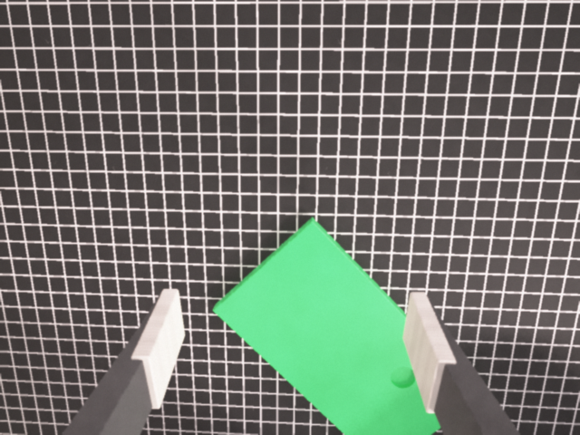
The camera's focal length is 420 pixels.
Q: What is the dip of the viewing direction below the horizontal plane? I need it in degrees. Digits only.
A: 75
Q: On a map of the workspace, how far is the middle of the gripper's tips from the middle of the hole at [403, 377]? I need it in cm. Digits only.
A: 9
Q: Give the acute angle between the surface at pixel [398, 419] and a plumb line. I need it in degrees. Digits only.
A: 90
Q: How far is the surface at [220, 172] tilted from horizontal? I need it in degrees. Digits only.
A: 0
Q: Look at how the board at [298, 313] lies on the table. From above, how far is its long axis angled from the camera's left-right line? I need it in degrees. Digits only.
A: 46
